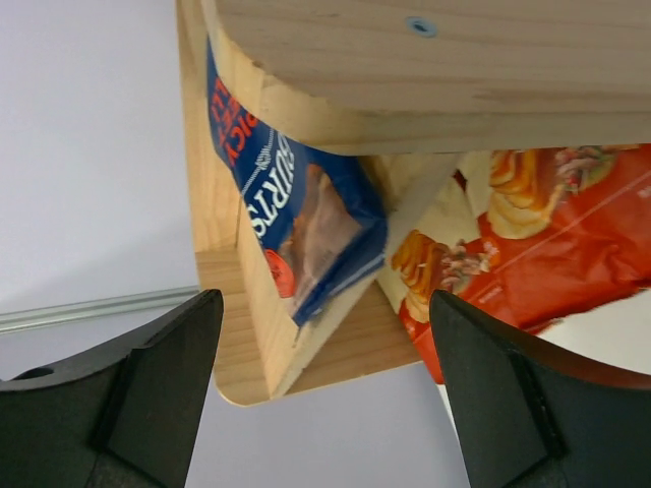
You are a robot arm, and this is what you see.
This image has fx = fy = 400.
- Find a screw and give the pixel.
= <418, 25>
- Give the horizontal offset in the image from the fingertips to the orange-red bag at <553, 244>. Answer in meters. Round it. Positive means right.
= 0.16
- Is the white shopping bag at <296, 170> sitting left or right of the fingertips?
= No white shopping bag visible.
